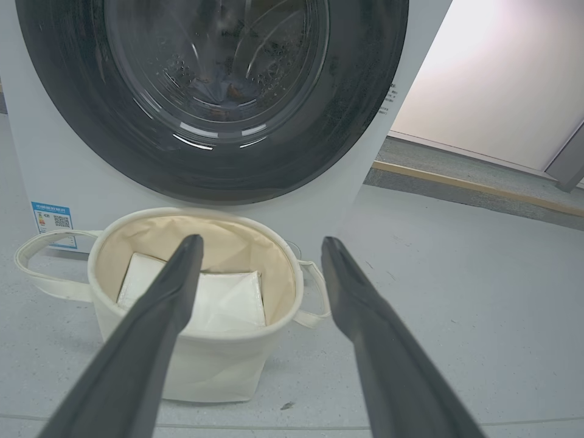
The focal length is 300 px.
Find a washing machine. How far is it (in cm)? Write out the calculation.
Location: (220, 122)
Edge pixels: (11, 129), (388, 129)
Apparent span = 388 - 11 = 377 px
True span ≈ 60.1 cm
Distance from the camera = focal length × true span / apparent span = 300 × 60.1 / 377 = 47.8 cm
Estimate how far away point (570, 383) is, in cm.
69.2
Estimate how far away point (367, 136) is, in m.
0.504
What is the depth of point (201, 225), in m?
0.553
